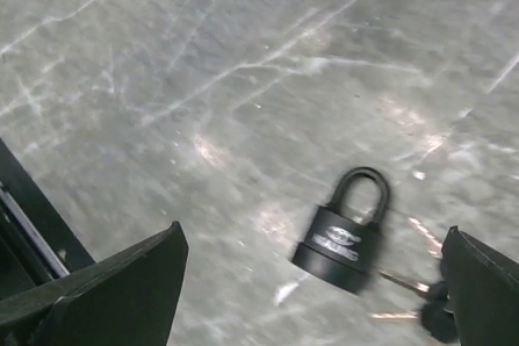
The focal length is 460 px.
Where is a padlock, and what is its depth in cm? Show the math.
Position in the image: (344, 232)
Opposite edges: (324, 280), (378, 172)
Span in the image = √((378 − 324)² + (280 − 172)²) = 121 px
Actual span ≈ 8.8 cm
Depth = focal length × actual span ÷ span in the image = 460 × 8.8 ÷ 121 = 33.5 cm
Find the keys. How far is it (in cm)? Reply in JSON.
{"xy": [431, 310], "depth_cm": 31.9}
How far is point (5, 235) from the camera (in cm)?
42.8
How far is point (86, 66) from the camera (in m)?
0.422
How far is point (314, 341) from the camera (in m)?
0.353
